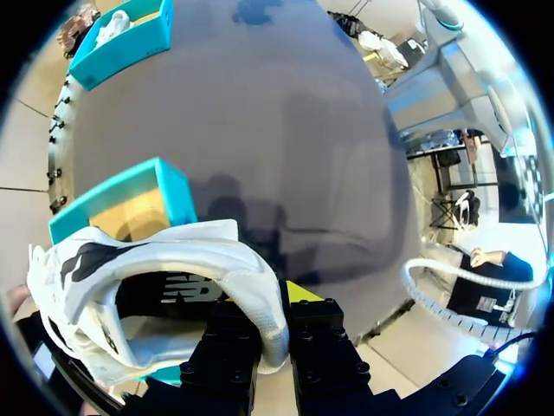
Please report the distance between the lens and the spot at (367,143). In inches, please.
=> ~17.1 in.
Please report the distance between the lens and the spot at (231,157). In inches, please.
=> ~13.8 in.
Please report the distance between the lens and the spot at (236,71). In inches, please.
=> ~13.5 in.
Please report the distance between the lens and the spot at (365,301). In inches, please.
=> ~17.8 in.
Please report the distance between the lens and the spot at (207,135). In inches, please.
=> ~13.3 in.
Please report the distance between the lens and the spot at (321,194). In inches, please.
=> ~15.8 in.
